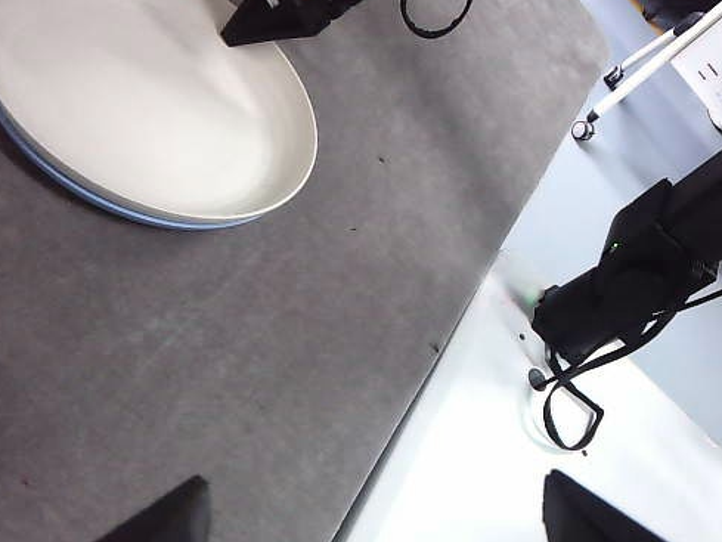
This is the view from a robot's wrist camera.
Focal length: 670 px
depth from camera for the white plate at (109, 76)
Roughly 0.416 metres from the viewpoint.
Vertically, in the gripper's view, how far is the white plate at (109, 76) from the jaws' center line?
Approximately 0.073 metres up.
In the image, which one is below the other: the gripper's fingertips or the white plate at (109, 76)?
The gripper's fingertips appear below the white plate at (109, 76) in the image.
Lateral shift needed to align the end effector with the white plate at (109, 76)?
Maybe 0.167 metres left.
